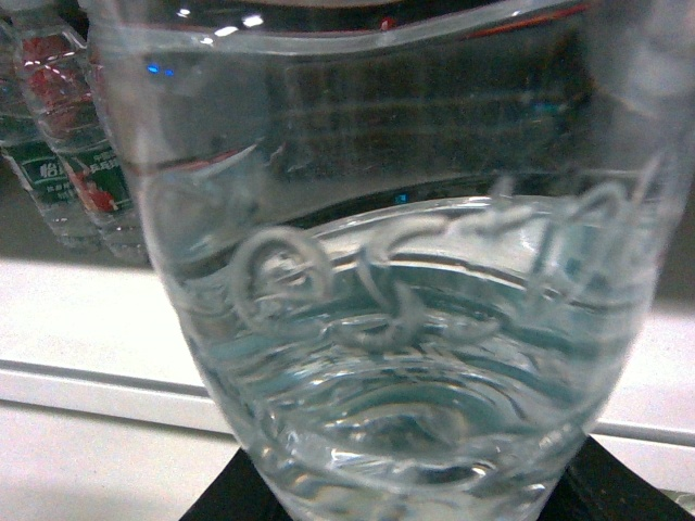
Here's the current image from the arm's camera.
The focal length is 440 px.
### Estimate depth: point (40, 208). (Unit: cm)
38.5cm

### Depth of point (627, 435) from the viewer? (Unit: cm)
24.6cm

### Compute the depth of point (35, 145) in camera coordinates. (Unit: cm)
34.7cm

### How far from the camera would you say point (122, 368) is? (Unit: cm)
31.4cm

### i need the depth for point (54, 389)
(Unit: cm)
31.8cm

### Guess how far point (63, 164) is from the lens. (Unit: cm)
33.4cm

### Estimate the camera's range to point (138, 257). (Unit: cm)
39.4cm

